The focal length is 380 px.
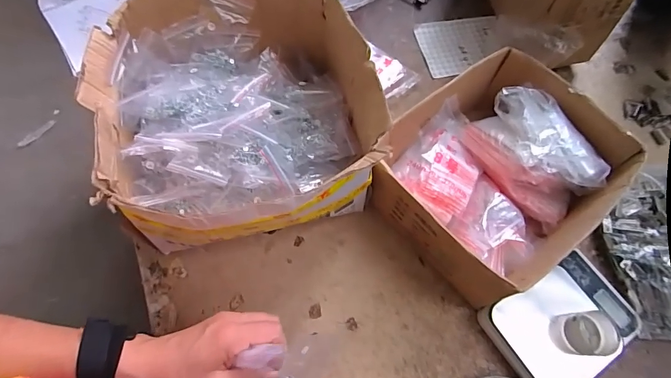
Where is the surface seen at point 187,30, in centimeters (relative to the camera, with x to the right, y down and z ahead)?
(-20.6, -22.0, 52.4)

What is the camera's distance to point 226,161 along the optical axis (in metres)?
0.495

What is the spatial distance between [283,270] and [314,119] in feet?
0.765

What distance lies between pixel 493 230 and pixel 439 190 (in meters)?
0.096

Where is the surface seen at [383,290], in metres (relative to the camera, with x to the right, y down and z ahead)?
(0.071, 0.151, 0.561)

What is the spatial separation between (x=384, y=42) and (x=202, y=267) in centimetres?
55.0

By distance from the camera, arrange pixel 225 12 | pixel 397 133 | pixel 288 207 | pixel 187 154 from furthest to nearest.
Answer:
1. pixel 397 133
2. pixel 225 12
3. pixel 187 154
4. pixel 288 207

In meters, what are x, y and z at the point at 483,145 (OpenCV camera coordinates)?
(0.238, -0.070, 0.605)

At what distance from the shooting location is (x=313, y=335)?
0.531m

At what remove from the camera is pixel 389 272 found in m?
0.572

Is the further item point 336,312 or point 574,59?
point 574,59

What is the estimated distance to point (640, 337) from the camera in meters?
0.531

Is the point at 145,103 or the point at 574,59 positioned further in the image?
the point at 574,59

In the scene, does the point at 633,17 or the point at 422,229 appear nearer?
the point at 422,229

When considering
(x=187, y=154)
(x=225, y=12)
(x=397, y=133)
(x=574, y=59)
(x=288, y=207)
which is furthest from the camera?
(x=574, y=59)

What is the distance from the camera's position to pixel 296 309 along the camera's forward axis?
54.8 centimetres

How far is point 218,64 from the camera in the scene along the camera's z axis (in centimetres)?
55.3

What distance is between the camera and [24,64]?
2.019 meters

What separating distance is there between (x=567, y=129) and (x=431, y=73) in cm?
27.5

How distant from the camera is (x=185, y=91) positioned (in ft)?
1.644

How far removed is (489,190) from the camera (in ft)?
1.890

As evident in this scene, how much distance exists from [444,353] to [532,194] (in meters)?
0.269

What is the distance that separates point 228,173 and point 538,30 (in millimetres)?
565
